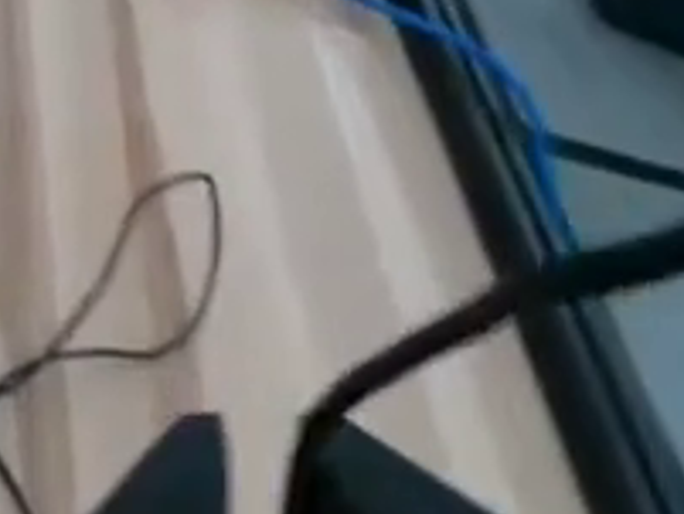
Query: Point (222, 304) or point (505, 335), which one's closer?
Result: Point (222, 304)
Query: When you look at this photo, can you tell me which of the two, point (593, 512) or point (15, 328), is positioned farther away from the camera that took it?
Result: Point (593, 512)
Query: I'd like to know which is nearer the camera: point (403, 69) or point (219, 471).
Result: Point (219, 471)
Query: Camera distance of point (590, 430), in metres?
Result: ~0.399 m
